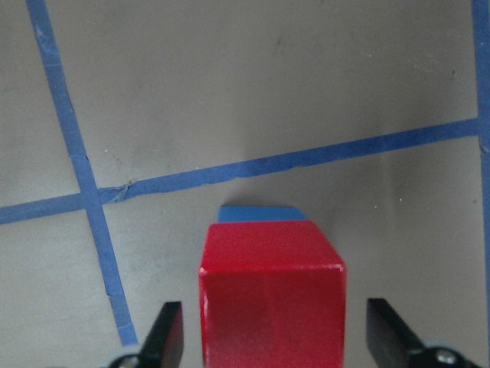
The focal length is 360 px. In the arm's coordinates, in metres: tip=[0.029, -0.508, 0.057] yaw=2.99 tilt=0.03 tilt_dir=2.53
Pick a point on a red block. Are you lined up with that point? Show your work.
Red block: at (272, 276)
Going straight down, the gripper lands at: (272, 312)
Offset right in the picture ≈ -0.003 m
Offset up in the picture ≈ 0.031 m
Picture right, in the arm's axes = (cos(yaw), sin(yaw)) = (cos(2.99), sin(2.99)) = (-0.989, 0.151)
Picture up, in the arm's axes = (-sin(yaw), cos(yaw)) = (-0.151, -0.989)
Move = offset right · picture right + offset up · picture up = -0.003 · (-0.989, 0.151) + 0.031 · (-0.151, -0.989) = (-0.002, -0.031) m
New position = tip + move = (0.029, -0.508) + (-0.002, -0.031) = (0.027, -0.539) m
Length of the move = √((-0.002)² + (-0.031)²) = 0.031 m
Lined up (within 0.02 m)? 0.031 ≥ 0.02, so no
